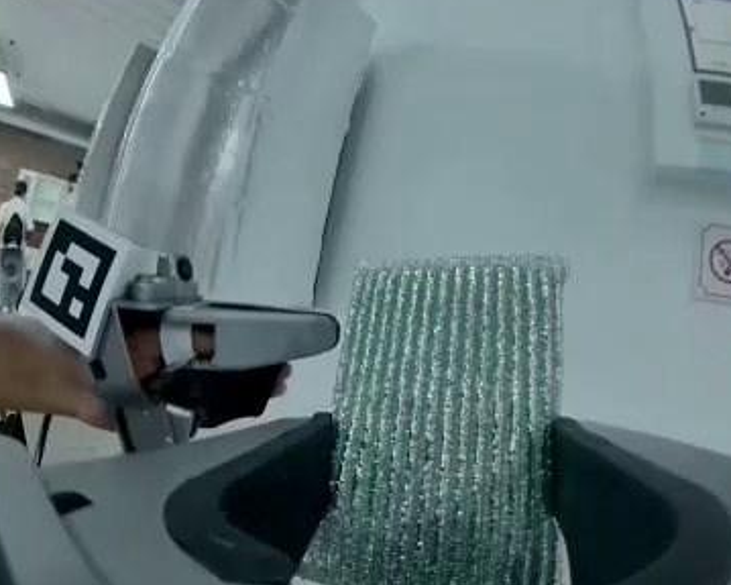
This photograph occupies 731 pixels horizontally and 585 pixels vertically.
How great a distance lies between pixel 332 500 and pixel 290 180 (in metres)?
0.534

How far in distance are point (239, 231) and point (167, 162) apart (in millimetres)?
148

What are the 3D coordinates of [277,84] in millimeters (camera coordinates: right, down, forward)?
(-166, -351, 470)

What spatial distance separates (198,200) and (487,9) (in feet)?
2.333

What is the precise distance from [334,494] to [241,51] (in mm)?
578

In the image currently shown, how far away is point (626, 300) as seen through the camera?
0.339m

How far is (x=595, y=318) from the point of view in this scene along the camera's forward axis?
36.6cm

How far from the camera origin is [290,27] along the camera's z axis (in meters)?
0.448

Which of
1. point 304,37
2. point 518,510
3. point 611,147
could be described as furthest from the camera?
point 304,37

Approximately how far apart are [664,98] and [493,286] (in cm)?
51.0

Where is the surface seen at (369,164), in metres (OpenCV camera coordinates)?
(0.002, -0.275, 0.632)

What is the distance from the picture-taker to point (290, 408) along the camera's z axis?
0.542 metres

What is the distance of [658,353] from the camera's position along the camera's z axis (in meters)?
0.303

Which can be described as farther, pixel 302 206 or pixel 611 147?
pixel 302 206

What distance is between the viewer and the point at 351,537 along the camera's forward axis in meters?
0.082

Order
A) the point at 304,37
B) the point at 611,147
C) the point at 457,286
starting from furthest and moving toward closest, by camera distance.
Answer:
the point at 304,37 > the point at 611,147 > the point at 457,286

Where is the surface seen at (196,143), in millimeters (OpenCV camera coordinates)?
(-256, -209, 411)

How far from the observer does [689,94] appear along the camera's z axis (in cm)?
23.8

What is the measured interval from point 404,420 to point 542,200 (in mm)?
464

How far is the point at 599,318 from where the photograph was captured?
1.188ft

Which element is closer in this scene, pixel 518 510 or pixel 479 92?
pixel 518 510

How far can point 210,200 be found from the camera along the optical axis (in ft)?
1.467

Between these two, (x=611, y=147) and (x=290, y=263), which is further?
(x=290, y=263)
